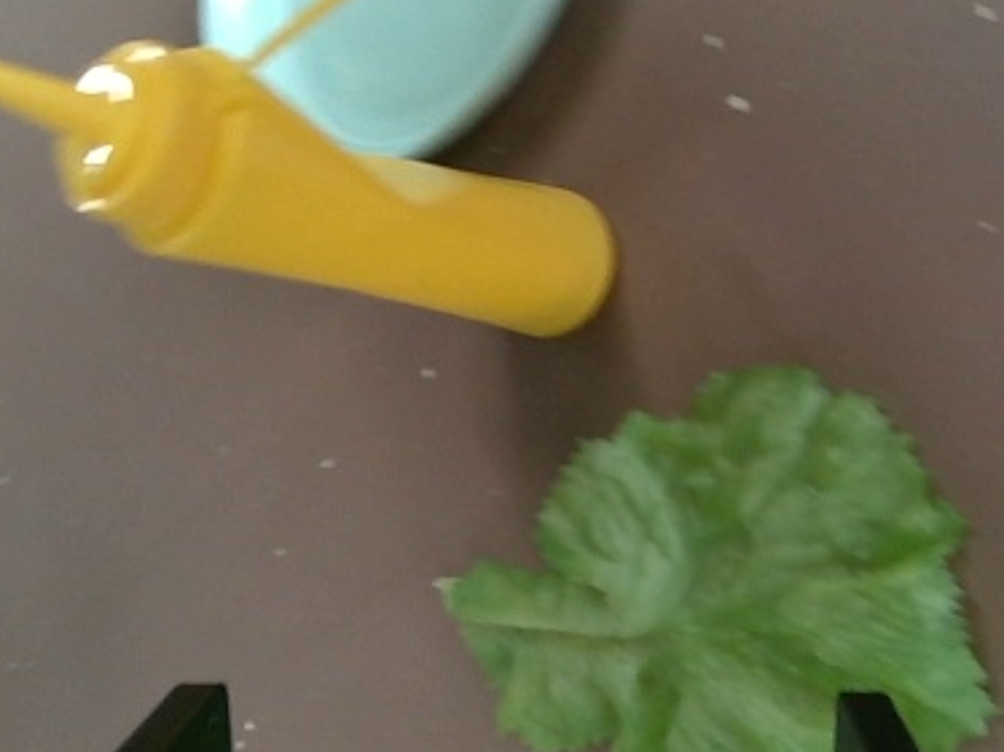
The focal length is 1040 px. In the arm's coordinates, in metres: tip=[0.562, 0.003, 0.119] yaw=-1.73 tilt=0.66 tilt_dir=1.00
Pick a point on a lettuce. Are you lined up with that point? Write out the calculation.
Lettuce: pixel (744, 551)
Where the gripper would land if lowered vertically: (830, 624)
Offset right in the picture: about -0.024 m
Offset up in the picture: about 0.016 m
Picture right, in the arm's axes = (cos(yaw), sin(yaw)) = (cos(-1.73), sin(-1.73)) = (-0.159, -0.987)
Picture up, in the arm's axes = (-sin(yaw), cos(yaw)) = (0.987, -0.159)
Move = offset right * picture right + offset up * picture up = -0.024 * (-0.159, -0.987) + 0.016 * (0.987, -0.159) = (0.020, 0.021) m
Target = tip + move = (0.562, 0.003) + (0.020, 0.021) = (0.582, 0.024) m
Distance to move = sqrt(0.020^2 + 0.021^2) = 0.029 m
Lined up (within 0.02 m)? 0.029 >= 0.02, so no
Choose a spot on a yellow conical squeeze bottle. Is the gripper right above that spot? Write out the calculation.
Yellow conical squeeze bottle: pixel (178, 149)
Where the gripper would land if lowered vertically: (830, 624)
Offset right in the picture: about -0.074 m
Offset up in the picture: about 0.102 m
Picture right, in the arm's axes = (cos(yaw), sin(yaw)) = (cos(-1.73), sin(-1.73)) = (-0.159, -0.987)
Picture up, in the arm's axes = (-sin(yaw), cos(yaw)) = (0.987, -0.159)
Move = offset right * picture right + offset up * picture up = -0.074 * (-0.159, -0.987) + 0.102 * (0.987, -0.159) = (0.112, 0.057) m
Target = tip + move = (0.562, 0.003) + (0.112, 0.057) = (0.674, 0.060) m
Distance to move = sqrt(0.112^2 + 0.057^2) = 0.126 m
Lined up (within 0.02 m)? 0.126 >= 0.02, so no
